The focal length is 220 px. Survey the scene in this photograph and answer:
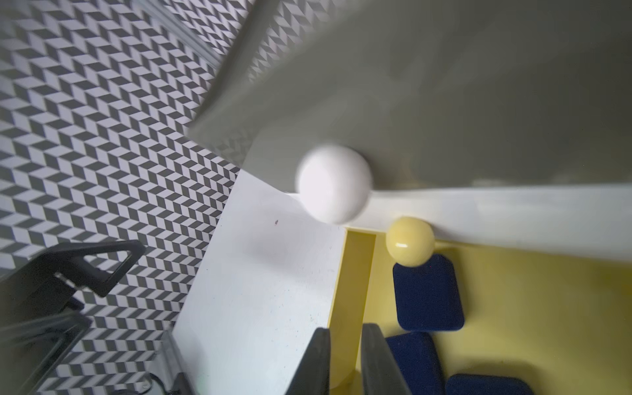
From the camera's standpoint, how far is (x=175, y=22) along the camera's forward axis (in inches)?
22.83

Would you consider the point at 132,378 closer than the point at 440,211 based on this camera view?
No

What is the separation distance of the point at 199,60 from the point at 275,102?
768 millimetres

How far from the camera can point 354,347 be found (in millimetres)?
231

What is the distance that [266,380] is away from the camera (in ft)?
1.007

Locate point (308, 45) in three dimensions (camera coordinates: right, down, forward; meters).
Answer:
(-0.005, -0.032, 0.046)

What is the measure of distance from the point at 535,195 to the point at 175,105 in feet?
2.520

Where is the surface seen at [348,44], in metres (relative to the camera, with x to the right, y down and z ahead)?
(0.003, -0.030, 0.043)

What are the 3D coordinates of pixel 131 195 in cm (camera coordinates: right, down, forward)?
(-49.8, -2.7, 54.2)

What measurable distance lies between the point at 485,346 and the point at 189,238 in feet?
2.297

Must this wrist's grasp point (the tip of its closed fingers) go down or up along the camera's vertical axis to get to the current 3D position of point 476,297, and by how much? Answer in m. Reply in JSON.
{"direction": "down", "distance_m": 0.020}

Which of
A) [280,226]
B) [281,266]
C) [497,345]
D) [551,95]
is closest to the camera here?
[551,95]

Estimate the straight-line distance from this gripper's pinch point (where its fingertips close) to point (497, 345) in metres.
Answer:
0.147

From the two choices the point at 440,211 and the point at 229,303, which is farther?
the point at 229,303

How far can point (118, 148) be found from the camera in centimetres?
52.5

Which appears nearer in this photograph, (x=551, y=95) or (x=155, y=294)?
(x=551, y=95)

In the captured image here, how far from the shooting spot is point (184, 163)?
616 mm

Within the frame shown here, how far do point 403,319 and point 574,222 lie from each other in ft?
0.481

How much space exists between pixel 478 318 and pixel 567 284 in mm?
63

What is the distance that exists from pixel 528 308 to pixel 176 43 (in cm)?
86.1

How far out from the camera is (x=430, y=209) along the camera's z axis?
105 mm

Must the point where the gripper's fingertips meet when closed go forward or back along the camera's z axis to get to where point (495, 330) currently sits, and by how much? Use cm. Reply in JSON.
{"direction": "forward", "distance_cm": 7.5}

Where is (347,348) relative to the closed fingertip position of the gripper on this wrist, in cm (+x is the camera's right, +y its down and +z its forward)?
(1.0, 8.4, 13.0)

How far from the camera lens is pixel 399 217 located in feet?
0.422

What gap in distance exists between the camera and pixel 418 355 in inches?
7.08

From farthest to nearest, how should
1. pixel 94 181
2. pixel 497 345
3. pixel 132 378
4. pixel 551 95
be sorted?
1. pixel 132 378
2. pixel 94 181
3. pixel 497 345
4. pixel 551 95

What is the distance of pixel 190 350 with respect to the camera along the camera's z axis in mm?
479
